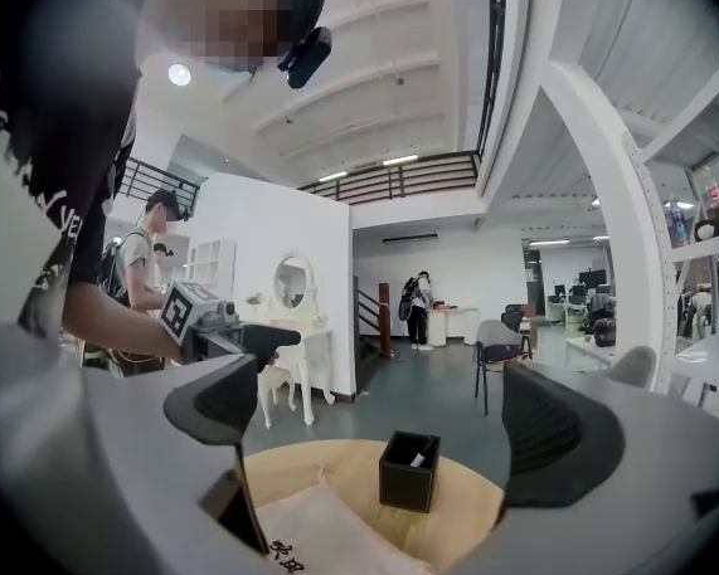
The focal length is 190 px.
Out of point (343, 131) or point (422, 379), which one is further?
point (343, 131)

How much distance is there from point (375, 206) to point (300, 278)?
2130 mm

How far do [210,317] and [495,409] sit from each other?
2088mm

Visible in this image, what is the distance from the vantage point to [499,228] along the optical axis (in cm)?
343.2

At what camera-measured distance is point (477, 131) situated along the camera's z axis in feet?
12.538

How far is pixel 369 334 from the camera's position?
4.531 meters

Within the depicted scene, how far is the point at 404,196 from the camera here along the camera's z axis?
322.2cm

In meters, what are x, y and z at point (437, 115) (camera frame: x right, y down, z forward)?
(2.117, -4.790, 3.843)

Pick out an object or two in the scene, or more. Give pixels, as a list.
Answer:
- bag [333, 534]

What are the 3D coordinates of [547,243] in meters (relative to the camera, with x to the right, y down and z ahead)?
(4.919, -1.068, 3.615)

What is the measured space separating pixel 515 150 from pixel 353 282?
2.116m

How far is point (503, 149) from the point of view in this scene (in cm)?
139.6

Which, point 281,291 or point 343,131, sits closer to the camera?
point 281,291

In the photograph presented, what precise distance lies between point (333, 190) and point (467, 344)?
14.250 feet

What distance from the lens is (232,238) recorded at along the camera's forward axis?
2666 millimetres

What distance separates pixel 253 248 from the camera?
95.29 inches

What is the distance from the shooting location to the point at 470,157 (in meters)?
2.750

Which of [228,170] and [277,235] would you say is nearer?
[277,235]
